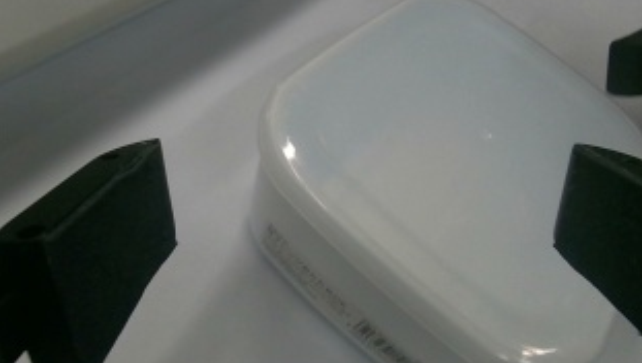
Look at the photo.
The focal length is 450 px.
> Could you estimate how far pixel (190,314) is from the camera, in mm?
153
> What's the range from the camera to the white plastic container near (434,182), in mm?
132
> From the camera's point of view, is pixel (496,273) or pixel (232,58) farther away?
pixel (232,58)
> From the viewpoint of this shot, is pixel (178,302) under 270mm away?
Yes
